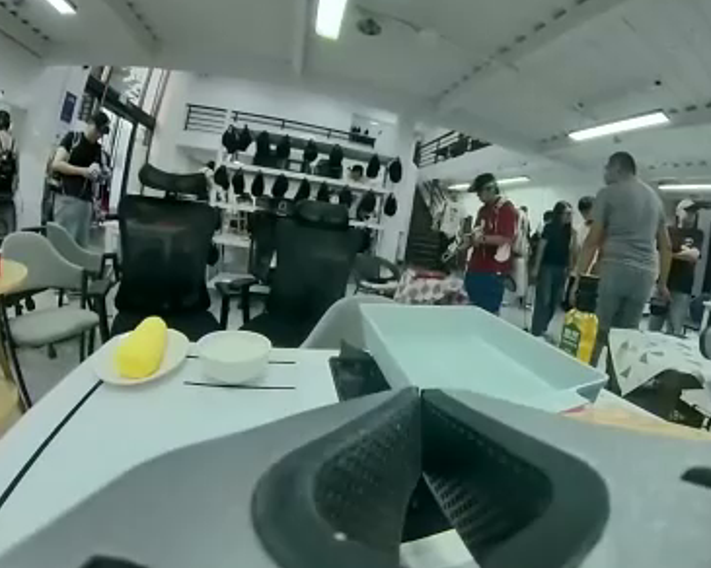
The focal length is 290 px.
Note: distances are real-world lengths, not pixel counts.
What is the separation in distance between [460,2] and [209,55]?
9.848ft

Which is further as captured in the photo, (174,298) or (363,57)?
(363,57)

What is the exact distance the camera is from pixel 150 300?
1367 millimetres

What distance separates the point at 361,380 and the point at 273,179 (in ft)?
9.358

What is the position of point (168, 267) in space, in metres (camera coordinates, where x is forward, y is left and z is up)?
(1.391, 0.931, 0.063)

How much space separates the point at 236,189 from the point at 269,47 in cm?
168.0

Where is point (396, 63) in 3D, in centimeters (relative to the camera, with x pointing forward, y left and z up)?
(269.7, -37.0, 243.3)

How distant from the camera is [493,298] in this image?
7.250 feet

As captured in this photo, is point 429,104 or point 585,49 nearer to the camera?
point 585,49

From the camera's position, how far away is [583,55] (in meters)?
1.613

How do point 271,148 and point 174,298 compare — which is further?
point 271,148

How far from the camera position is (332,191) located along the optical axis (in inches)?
115.30

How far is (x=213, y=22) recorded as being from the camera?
7.309 ft

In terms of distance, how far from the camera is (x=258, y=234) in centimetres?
258.9

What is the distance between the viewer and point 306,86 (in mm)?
3232

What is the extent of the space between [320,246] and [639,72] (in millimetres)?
3177

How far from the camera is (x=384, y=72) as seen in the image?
2.968 m
